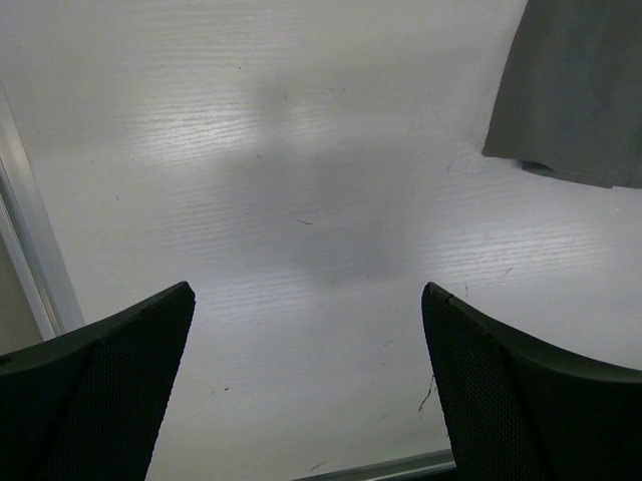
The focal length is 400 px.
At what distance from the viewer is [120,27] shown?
0.791 feet

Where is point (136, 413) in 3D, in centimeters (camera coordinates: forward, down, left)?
(10.3, 4.5, 4.9)

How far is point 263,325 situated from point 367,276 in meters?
0.09

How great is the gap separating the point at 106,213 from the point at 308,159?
0.15 metres

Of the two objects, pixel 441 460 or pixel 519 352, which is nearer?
pixel 519 352

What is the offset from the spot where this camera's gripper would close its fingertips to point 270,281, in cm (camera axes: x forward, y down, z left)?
(15.3, 1.2, 3.3)

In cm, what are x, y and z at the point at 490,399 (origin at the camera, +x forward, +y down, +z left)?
(8.7, 3.4, -3.8)

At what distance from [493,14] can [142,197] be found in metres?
0.27

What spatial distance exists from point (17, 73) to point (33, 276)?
139 mm

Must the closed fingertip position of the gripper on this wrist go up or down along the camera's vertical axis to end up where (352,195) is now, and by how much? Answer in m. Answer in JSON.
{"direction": "up", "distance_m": 0.052}

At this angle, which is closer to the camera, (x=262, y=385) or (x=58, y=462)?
(x=58, y=462)

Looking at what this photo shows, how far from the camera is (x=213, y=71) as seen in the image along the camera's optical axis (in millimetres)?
255

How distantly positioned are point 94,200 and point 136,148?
1.87 inches

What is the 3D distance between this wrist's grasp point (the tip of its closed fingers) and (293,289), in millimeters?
159

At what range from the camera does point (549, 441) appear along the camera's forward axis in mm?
65

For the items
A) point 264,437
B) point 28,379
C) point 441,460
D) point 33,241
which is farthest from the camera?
point 441,460

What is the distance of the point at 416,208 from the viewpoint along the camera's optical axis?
300mm

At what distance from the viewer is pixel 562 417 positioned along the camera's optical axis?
6.1 centimetres

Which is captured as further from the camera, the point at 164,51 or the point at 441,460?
the point at 441,460

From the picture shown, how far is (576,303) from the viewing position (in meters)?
0.34

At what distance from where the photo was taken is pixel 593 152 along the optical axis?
30.0 centimetres

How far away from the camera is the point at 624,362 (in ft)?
1.21

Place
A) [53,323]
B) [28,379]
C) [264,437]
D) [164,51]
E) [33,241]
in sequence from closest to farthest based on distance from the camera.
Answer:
[28,379], [164,51], [33,241], [53,323], [264,437]

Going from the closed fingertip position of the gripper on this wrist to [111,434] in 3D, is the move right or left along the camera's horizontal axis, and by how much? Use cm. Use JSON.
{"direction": "left", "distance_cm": 4.3}

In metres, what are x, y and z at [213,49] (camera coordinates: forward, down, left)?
(0.251, -0.125, 0.069)

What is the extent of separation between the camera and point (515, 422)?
2.98 inches

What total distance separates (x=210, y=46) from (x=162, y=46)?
30 mm
